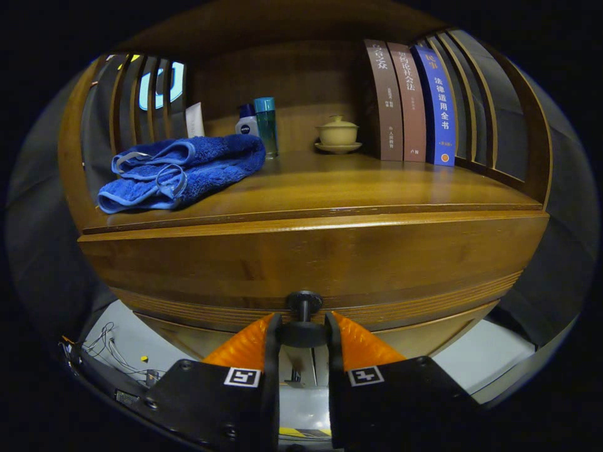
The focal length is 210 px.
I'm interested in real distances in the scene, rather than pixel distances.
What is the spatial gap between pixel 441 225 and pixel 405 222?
25mm

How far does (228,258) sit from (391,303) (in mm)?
122

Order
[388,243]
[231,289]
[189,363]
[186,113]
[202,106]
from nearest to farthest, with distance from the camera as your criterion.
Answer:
[189,363], [388,243], [231,289], [186,113], [202,106]

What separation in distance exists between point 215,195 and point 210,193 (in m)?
0.013

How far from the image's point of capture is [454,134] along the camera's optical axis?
0.211 metres

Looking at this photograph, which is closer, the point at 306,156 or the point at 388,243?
the point at 388,243

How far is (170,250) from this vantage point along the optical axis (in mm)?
120

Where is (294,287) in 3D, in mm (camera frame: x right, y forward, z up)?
(-5, 128, -46)

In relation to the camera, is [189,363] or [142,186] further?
[142,186]

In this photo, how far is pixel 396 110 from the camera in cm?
22.6

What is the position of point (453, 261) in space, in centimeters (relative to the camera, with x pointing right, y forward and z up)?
(10.7, 11.4, -2.7)

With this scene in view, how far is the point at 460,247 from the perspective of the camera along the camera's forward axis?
10.8cm

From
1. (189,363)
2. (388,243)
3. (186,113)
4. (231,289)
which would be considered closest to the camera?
(189,363)

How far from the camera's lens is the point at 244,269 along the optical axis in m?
0.123

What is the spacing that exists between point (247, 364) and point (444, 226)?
136 mm

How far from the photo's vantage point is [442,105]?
0.192m

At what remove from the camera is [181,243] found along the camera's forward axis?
0.117m

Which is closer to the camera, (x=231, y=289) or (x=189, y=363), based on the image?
(x=189, y=363)

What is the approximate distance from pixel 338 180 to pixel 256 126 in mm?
257

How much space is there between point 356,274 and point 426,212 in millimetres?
63

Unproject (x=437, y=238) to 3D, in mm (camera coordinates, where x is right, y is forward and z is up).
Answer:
(83, 106, -8)

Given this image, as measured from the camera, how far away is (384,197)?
12.8 centimetres

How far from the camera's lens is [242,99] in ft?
1.167
